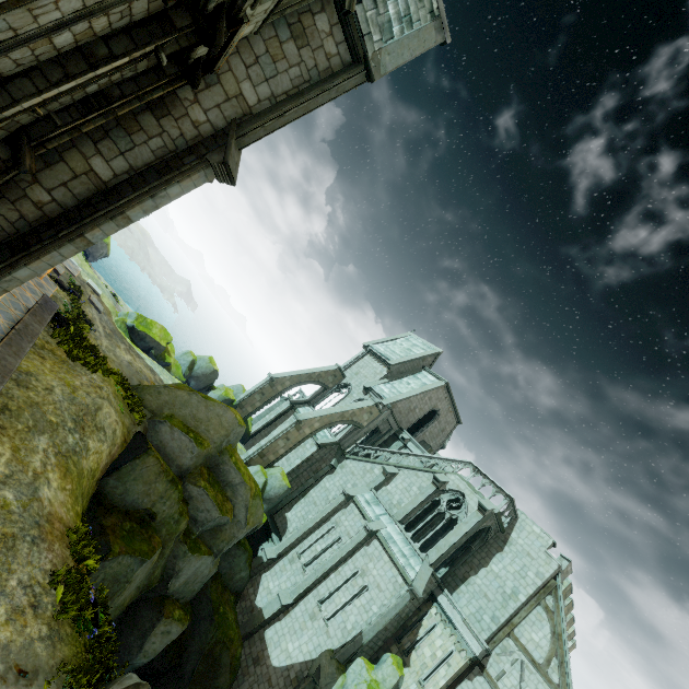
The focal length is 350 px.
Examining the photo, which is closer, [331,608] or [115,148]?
[115,148]

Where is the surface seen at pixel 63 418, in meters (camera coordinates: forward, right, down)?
(11.15, -8.94, 2.37)

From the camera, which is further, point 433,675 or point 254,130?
point 433,675

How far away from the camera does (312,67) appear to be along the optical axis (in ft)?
35.0

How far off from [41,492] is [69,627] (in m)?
3.27

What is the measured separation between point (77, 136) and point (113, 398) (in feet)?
31.2

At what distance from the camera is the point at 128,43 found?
565cm

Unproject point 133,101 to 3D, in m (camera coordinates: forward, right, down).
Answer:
(8.83, -5.29, -6.10)

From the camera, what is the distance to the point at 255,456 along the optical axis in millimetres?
25758

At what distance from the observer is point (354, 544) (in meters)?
21.8

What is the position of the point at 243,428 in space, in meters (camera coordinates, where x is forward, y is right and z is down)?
(19.96, -5.77, 4.81)

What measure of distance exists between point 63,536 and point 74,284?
49.5ft

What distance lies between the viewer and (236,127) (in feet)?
33.8

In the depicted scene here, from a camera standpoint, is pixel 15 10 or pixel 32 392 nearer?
pixel 15 10

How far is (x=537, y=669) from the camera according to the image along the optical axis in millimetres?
18043

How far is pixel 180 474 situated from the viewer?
54.9 feet

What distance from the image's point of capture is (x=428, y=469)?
25.1 metres

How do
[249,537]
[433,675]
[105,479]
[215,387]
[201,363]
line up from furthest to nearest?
1. [215,387]
2. [201,363]
3. [249,537]
4. [433,675]
5. [105,479]

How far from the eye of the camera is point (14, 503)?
7867 millimetres

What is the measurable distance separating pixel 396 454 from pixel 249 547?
1211 cm

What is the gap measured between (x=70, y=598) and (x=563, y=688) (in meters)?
22.6

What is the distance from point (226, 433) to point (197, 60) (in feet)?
51.7

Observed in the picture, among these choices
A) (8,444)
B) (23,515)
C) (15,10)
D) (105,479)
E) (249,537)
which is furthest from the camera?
(249,537)
